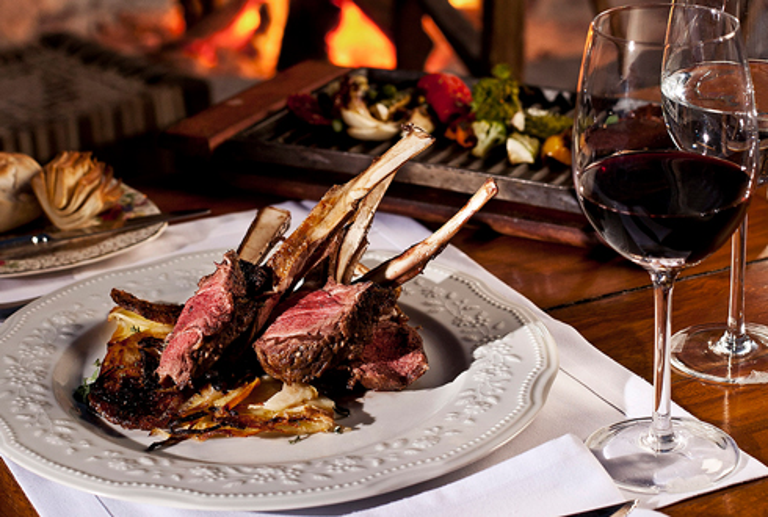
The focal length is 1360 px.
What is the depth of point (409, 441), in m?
0.647
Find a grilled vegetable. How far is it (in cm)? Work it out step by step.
Position in the image: (496, 96)
Endpoints: (491, 119), (505, 65)
Size in the image = sqrt((505 - 491)^2 + (119 - 65)^2) = 56 px
Physical size ≈ 4.1 cm
Distance = focal length * physical size / size in the image = 1360 * 4.1 / 56 = 99.6 cm
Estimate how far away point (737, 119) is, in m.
0.616
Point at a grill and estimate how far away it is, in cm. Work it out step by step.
Position in the image: (344, 159)
Endpoints: (184, 121), (579, 206)
Size in the image = sqrt((579 - 184)^2 + (206 - 121)^2) = 404 px
Physical size ≈ 28.4 cm
Distance = focal length * physical size / size in the image = 1360 * 28.4 / 404 = 95.6 cm
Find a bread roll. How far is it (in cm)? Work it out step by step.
Position in the image: (76, 190)
Endpoints: (35, 193), (121, 187)
Size in the image = sqrt((121 - 35)^2 + (193 - 187)^2) = 86 px
Physical size ≈ 5.8 cm
Distance = focal length * physical size / size in the image = 1360 * 5.8 / 86 = 91.7 cm
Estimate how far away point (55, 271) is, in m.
0.877
